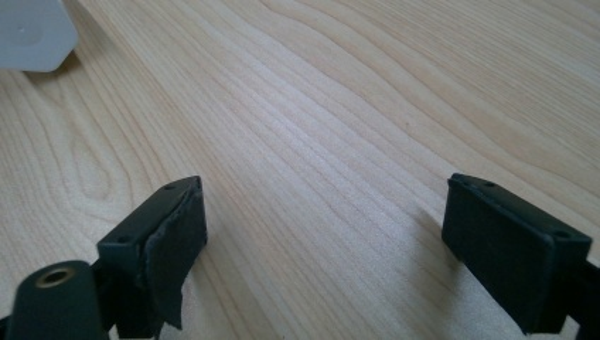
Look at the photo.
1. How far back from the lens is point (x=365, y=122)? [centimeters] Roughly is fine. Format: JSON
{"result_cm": 13}
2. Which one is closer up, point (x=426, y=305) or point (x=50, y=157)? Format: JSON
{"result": "point (x=426, y=305)"}
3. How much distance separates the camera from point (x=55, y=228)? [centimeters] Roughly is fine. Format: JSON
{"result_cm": 11}
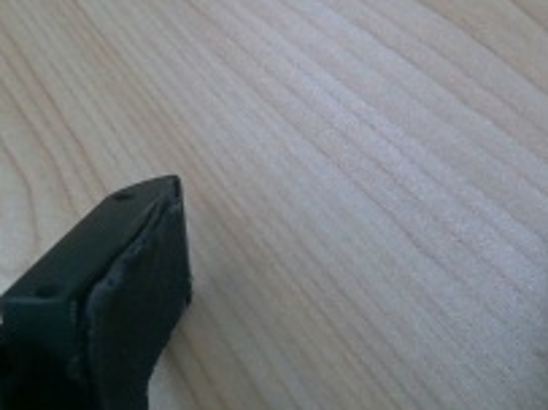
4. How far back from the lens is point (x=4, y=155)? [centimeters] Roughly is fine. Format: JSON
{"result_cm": 13}
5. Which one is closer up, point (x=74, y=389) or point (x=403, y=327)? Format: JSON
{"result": "point (x=74, y=389)"}
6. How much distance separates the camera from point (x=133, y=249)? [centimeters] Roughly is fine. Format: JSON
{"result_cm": 7}
